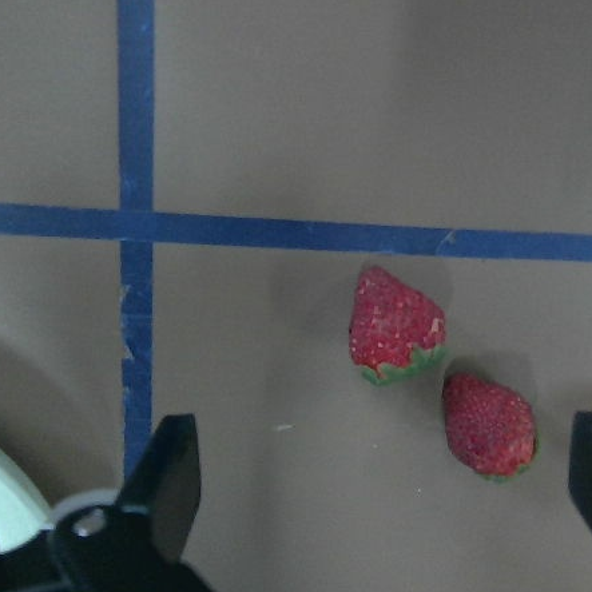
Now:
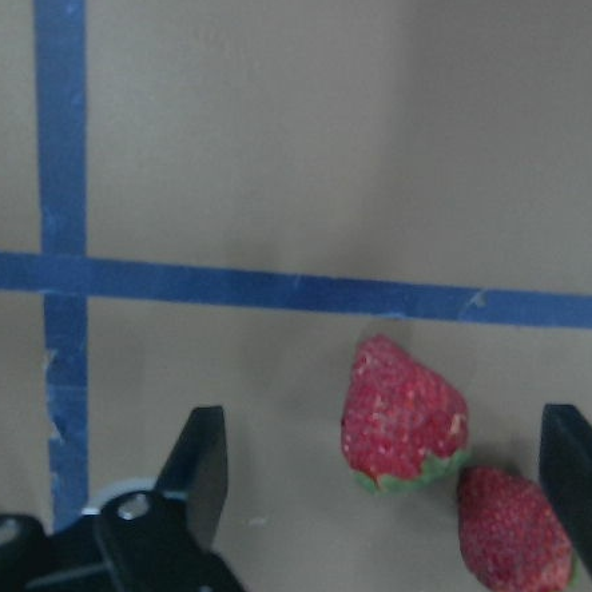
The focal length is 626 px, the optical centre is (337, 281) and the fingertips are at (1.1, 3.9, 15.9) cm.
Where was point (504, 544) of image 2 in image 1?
[479, 427]
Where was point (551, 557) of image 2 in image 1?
[516, 435]
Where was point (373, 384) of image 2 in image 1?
[372, 299]
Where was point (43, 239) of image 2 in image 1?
[121, 198]
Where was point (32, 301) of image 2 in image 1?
[111, 247]
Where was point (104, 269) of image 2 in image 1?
[167, 220]
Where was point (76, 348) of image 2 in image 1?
[145, 283]
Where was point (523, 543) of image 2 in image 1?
[494, 425]
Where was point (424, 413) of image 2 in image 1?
[410, 317]
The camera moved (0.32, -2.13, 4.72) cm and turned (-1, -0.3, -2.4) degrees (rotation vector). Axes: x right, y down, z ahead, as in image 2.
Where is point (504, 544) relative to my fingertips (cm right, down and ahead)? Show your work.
In image 1: (479, 427)
Lens distortion: small
With the camera's turn undone = (479, 427) rotated by (1, 0.3, 2.4) degrees = (476, 422)
Parallax in y = 422 - 544 = -122 px
Pixels from centre = 422 - 281 = 141 px
Depth = (focal length × move down - pixels from centre × move ahead) / parallax = (626 × (-2.13) - 141 × 4.72) / (-122) = (-1333.38 - 665.52) / (-122) = -1998.9 / (-122) = 16.4 cm
Right of the camera = (x - centre x) × depth / focal length = (504 - 337) × 16.4 / 626 = 4.4 cm
Down from the camera = (y - centre y) × depth / focal length = (544 - 281) × 16.4 / 626 = 6.9 cm
Offset = (right, down, depth) - fingertips = (4.4, 6.9, 16.4) - (1.1, 3.9, 15.9) = (3.3, 3.0, 0.5) cm
Would the fingertips close on that exact spot? no
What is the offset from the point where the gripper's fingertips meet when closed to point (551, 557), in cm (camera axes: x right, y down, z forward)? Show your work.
In image 1: (516, 435)
Lens distortion: small
With the camera's turn undone = (516, 435) rotated by (1, 0.3, 2.4) degrees = (512, 431)
Parallax in y = 431 - 557 = -126 px
Pixels from centre = 431 - 281 = 150 px
Depth = (focal length × move down - pixels from centre × move ahead) / parallax = (626 × (-2.13) - 150 × 4.72) / (-126) = (-1333.38 - 708) / (-126) = -2041.38 / (-126) = 16.2 cm
Right of the camera = (x - centre x) × depth / focal length = (551 - 337) × 16.2 / 626 = 5.5 cm
Down from the camera = (y - centre y) × depth / focal length = (557 - 281) × 16.2 / 626 = 7.1 cm
Offset = (right, down, depth) - fingertips = (5.5, 7.1, 16.2) - (1.1, 3.9, 15.9) = (4.4, 3.2, 0.3) cm
Would the fingertips close on that exact spot? no
